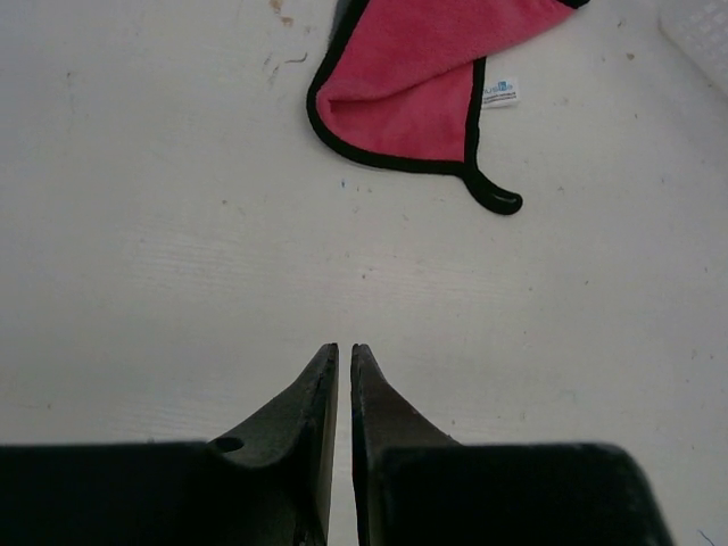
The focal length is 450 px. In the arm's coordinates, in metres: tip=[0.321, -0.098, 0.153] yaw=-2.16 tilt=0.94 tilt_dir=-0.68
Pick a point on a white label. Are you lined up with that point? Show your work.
White label: at (498, 93)
Spot straight below the gripper: (327, 335)
Gap right in the picture ~ 0.120 m
Gap up in the picture ~ 0.173 m
Picture right, in the arm's axes = (cos(yaw), sin(yaw)) = (cos(-2.16), sin(-2.16)) = (-0.556, -0.831)
Picture up, in the arm's axes = (-sin(yaw), cos(yaw)) = (0.831, -0.556)
Move = gap right * picture right + gap up * picture up = 0.120 * (-0.556, -0.831) + 0.173 * (0.831, -0.556) = (0.077, -0.196) m
Goal = tip + move = (0.321, -0.098) + (0.077, -0.196) = (0.398, -0.294) m
Distance to move = sqrt(0.077**2 + (-0.196)**2) = 0.211 m
Lined up (within 0.02 m)? 0.211 >= 0.02, so no
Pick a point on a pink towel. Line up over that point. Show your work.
Pink towel: at (395, 93)
Spot straight below the gripper: (327, 335)
Gap right in the picture ~ 0.043 m
Gap up in the picture ~ 0.163 m
Picture right, in the arm's axes = (cos(yaw), sin(yaw)) = (cos(-2.16), sin(-2.16)) = (-0.556, -0.831)
Picture up, in the arm's axes = (-sin(yaw), cos(yaw)) = (0.831, -0.556)
Move = gap right * picture right + gap up * picture up = 0.043 * (-0.556, -0.831) + 0.163 * (0.831, -0.556) = (0.112, -0.126) m
Goal = tip + move = (0.321, -0.098) + (0.112, -0.126) = (0.433, -0.224) m
Distance to move = sqrt(0.112**2 + (-0.126)**2) = 0.169 m
Lined up already (within 0.02 m)? 0.169 >= 0.02, so no
